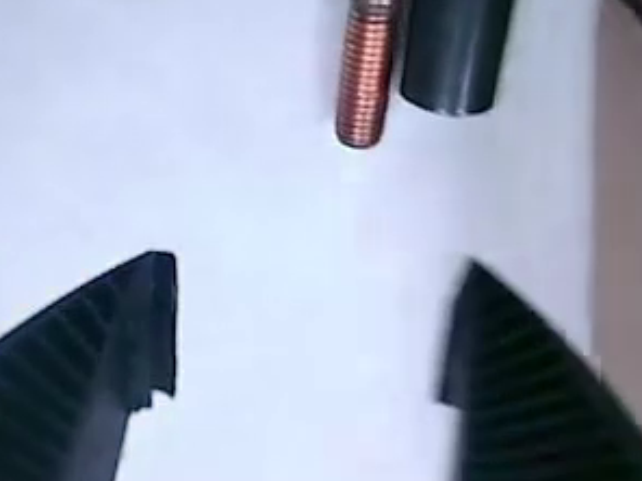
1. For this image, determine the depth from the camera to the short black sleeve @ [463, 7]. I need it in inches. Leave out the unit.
6.3
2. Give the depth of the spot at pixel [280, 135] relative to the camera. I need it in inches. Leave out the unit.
7.4
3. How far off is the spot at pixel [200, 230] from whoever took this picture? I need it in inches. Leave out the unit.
7.8
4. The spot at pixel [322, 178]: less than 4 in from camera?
No
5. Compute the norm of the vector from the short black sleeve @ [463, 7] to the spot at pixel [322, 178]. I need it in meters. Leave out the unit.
0.048
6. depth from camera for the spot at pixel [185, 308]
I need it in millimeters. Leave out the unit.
209
